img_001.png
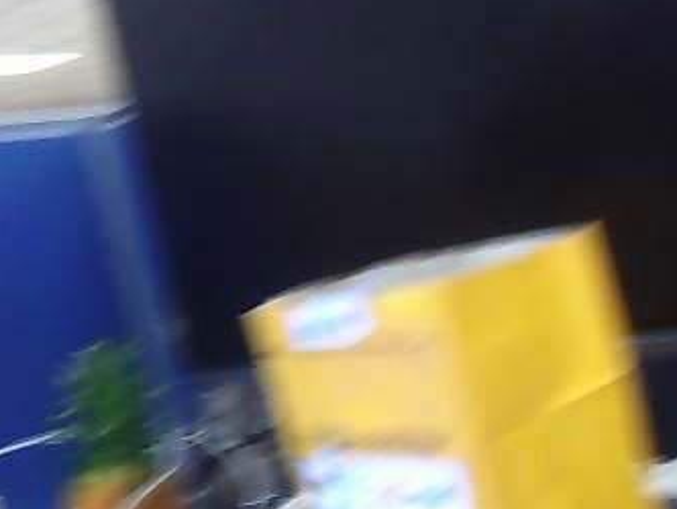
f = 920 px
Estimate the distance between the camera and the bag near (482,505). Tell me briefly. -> 0.374 m, roughly.
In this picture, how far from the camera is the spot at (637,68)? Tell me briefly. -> 0.590 m from the camera.
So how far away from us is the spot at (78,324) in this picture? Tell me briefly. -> The spot at (78,324) sits about 1.043 m away.
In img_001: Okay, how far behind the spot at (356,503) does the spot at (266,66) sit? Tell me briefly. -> My estimate is 0.316 m.
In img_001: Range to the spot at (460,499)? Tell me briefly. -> Looks like 0.379 m.
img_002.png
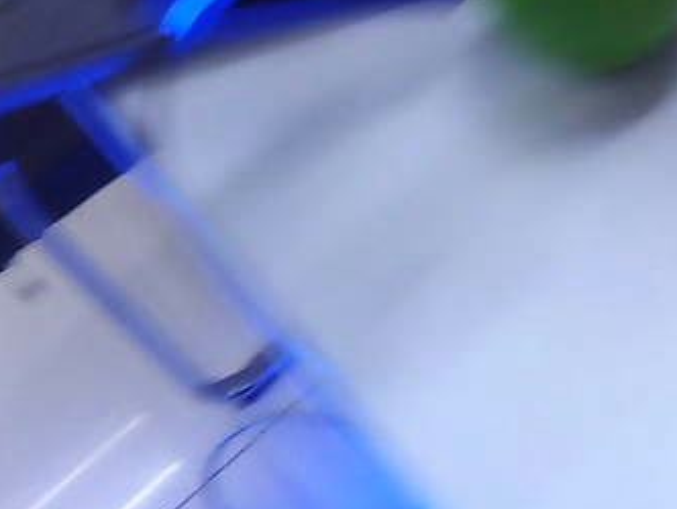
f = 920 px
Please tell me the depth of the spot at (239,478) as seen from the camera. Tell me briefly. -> Depth: 1.167 m.
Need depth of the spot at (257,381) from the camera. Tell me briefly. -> That's 1.214 m.
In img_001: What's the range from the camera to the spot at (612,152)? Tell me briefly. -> Close to 0.609 m.
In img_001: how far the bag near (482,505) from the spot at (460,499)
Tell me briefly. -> Looks like 0.010 m.
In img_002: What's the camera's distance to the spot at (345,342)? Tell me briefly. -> Depth: 0.322 m.
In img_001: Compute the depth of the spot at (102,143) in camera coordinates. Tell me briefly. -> 1.086 m, roughly.
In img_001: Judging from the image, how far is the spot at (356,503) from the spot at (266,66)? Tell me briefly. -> Looks like 0.419 m.
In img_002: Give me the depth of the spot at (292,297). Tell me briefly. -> About 0.340 m.
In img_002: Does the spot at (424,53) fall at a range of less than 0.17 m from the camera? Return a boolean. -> False
